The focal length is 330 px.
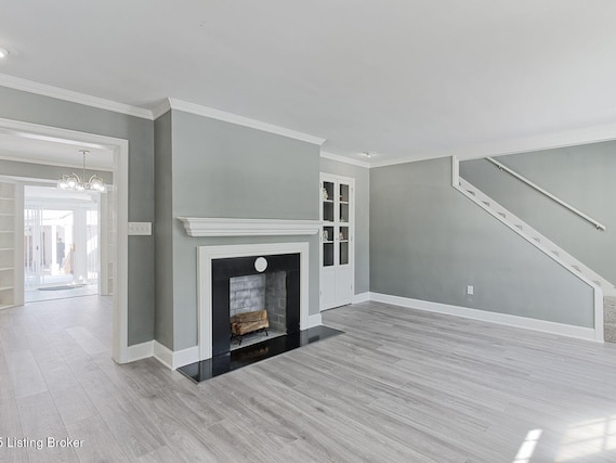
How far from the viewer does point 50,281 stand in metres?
8.61

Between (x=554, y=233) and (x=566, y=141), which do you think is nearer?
(x=566, y=141)

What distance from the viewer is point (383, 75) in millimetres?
2626

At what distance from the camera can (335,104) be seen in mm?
3278

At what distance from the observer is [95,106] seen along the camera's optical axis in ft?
10.2

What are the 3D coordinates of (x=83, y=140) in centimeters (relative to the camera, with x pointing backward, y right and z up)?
(-305, -207, 84)

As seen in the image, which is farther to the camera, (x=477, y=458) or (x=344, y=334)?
(x=344, y=334)

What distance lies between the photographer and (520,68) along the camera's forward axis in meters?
2.51

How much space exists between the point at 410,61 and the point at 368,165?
12.1ft

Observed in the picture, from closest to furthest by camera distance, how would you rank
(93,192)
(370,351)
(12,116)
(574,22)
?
(574,22) < (12,116) < (370,351) < (93,192)

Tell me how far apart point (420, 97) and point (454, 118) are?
2.74ft

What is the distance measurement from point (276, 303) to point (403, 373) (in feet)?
6.14

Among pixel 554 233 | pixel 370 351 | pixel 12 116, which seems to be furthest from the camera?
pixel 554 233

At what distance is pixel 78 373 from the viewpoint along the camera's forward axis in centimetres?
306

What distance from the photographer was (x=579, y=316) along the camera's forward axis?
4.07 m

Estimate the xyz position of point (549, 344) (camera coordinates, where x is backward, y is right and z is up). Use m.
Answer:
(-3.85, 2.84, -1.32)

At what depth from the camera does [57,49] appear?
88.7 inches

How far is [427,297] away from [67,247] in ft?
30.8

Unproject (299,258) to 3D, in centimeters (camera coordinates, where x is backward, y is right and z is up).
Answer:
(-431, -11, -36)

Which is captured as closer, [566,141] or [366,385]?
[366,385]

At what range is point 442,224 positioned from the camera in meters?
5.24

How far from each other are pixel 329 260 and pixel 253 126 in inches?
101

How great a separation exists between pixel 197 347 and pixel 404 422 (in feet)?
6.80
